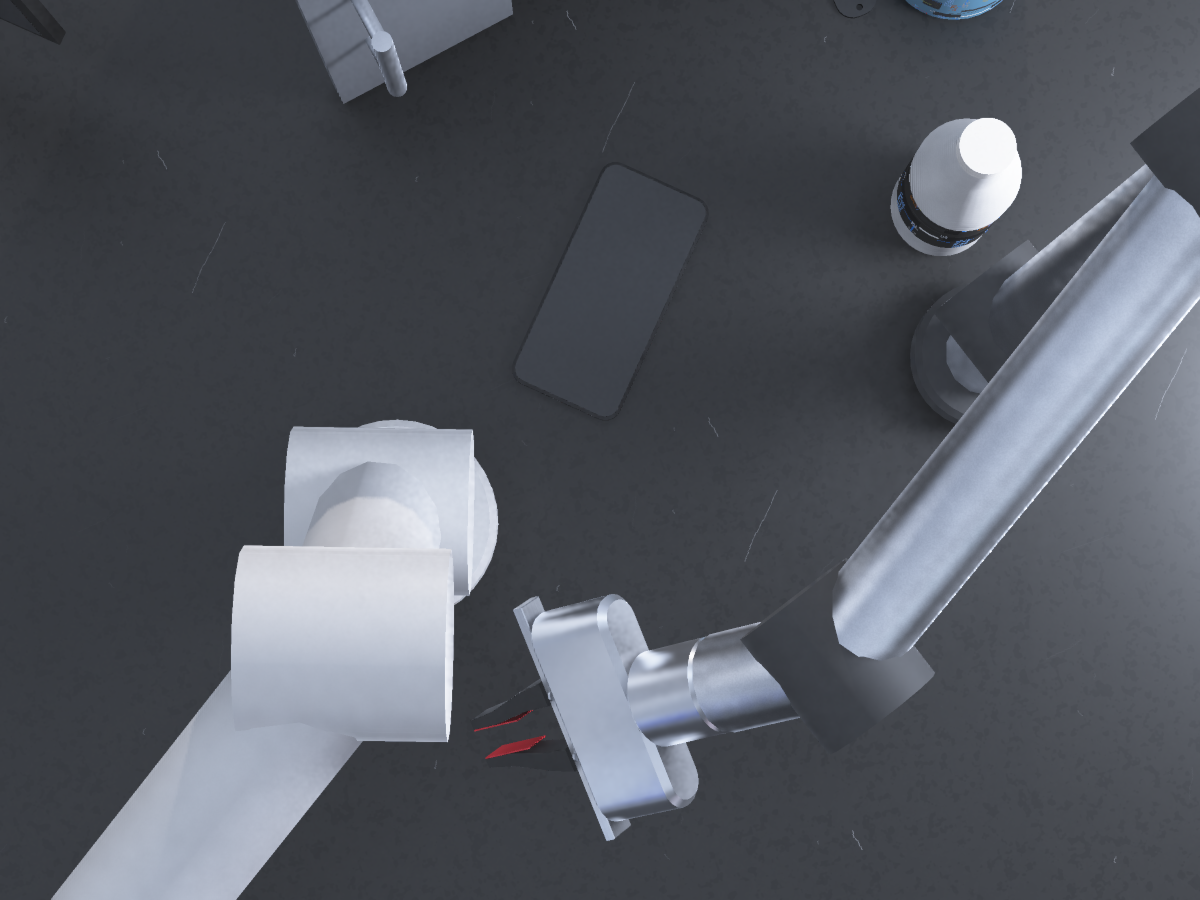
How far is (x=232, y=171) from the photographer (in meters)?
1.948

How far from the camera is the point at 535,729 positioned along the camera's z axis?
1.927 meters

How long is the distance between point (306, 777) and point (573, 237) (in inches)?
20.40

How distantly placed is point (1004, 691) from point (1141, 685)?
0.081 metres

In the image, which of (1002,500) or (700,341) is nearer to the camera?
(1002,500)

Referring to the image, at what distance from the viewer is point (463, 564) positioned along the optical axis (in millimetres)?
1739

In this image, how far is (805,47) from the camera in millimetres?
1953

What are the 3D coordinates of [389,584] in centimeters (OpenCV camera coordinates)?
(-9.6, 6.2, 149.6)

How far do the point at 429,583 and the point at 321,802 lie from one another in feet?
1.511

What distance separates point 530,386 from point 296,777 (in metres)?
0.471

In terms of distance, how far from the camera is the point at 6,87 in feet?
6.399

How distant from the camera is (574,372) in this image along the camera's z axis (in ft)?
6.340

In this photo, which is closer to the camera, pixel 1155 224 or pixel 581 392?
pixel 1155 224

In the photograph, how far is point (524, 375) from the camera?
1.932 metres

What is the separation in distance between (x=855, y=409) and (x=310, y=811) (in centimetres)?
40.1

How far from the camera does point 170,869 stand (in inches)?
59.87

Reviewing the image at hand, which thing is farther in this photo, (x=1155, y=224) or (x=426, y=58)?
(x=426, y=58)

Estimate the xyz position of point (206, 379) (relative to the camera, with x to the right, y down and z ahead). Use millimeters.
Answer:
(-234, -42, 1940)

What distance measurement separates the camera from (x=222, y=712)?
1.517 metres

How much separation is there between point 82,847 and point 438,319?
376mm

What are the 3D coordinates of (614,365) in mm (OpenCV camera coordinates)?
(9, -50, 1933)
